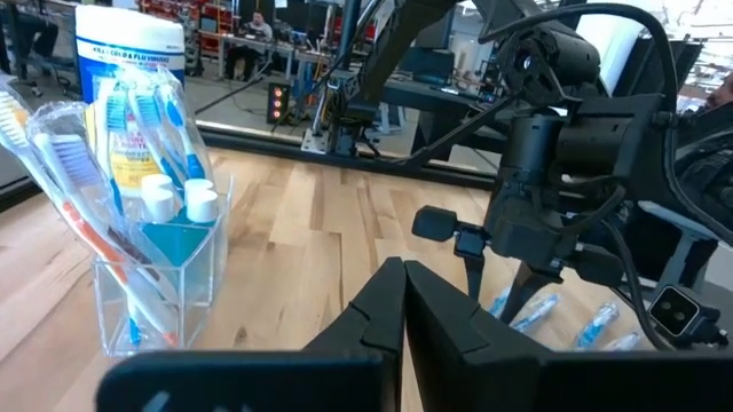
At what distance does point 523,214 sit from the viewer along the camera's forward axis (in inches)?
9.50

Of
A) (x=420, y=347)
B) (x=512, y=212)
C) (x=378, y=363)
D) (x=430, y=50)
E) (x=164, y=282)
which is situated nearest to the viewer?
(x=378, y=363)

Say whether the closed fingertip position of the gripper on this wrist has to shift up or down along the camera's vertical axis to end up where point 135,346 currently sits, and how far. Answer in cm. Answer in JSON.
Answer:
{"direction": "down", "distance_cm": 5.7}

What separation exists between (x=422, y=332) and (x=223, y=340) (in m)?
0.18

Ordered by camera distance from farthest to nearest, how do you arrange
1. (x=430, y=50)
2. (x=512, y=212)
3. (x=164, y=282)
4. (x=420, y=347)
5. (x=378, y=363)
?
(x=430, y=50) → (x=512, y=212) → (x=164, y=282) → (x=420, y=347) → (x=378, y=363)

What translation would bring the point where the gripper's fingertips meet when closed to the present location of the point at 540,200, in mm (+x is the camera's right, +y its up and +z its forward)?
(102, 24, 134)

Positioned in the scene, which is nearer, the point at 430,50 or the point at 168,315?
the point at 168,315

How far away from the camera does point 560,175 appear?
0.25 metres

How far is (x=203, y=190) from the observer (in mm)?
207

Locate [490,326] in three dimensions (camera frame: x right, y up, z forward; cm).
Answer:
(2.2, -2.1, 6.6)

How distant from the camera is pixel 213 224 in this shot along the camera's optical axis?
0.689ft

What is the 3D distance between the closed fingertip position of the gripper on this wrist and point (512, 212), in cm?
16.1

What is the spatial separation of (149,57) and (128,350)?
197mm

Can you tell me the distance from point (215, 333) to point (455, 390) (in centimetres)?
20.3

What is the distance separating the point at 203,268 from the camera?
0.673 feet

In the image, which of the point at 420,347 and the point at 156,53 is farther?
the point at 156,53

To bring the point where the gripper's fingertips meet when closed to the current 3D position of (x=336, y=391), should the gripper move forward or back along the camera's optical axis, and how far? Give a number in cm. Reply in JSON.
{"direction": "back", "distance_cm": 7.4}

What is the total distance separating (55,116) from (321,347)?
0.12 m

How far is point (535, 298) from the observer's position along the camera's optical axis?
326mm

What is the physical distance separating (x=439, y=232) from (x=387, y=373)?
0.854ft

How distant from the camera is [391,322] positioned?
0.07 m

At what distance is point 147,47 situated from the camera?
25.9 centimetres

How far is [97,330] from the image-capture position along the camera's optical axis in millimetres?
211

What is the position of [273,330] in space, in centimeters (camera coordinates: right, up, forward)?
(-6.2, -7.8, 23.9)

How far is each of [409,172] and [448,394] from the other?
451 mm

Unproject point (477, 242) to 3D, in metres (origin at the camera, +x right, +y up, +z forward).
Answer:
(0.080, -0.025, 0.278)

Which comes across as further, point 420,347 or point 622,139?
point 622,139
